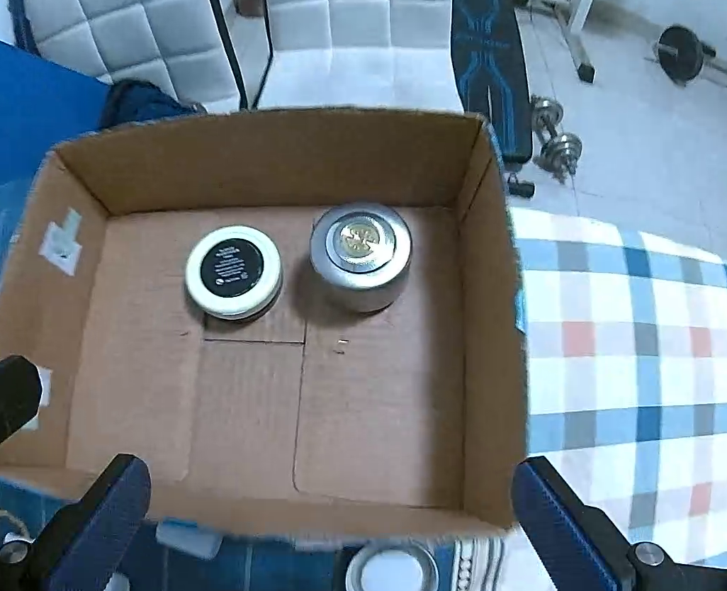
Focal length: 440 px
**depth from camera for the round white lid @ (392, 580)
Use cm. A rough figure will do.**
25

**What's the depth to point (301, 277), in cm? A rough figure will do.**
34

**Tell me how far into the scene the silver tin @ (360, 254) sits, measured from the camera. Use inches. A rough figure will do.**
11

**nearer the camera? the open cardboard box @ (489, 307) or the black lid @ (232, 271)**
open cardboard box

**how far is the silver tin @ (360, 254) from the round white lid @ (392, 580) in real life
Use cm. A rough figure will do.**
22

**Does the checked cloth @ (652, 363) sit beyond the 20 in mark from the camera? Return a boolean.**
False

